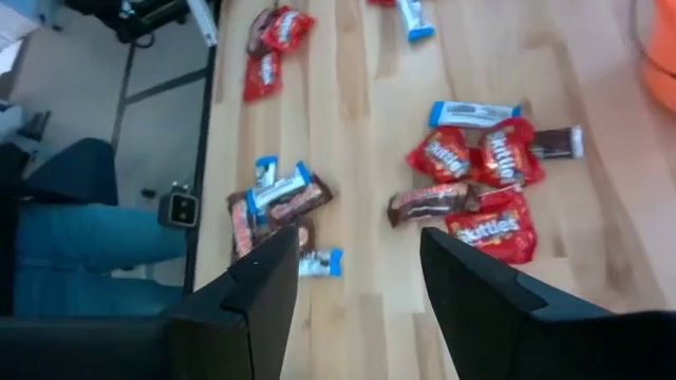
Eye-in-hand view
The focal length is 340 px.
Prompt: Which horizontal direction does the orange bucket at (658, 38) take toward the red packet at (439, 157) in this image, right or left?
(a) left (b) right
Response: (a)

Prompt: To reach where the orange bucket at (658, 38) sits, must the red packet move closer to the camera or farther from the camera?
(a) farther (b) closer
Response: (b)

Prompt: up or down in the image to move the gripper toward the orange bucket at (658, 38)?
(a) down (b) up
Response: (b)

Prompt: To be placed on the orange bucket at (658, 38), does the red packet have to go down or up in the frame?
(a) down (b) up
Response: (b)

